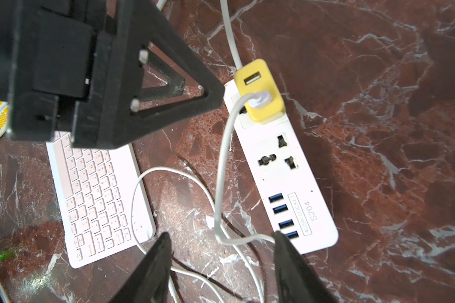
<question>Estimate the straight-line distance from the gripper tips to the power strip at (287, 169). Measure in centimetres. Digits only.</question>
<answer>10.1</answer>
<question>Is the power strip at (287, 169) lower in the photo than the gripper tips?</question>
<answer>no</answer>
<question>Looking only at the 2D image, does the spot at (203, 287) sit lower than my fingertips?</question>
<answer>yes</answer>
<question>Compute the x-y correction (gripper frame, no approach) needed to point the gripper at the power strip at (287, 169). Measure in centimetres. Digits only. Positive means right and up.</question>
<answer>[5.8, -2.2]</answer>
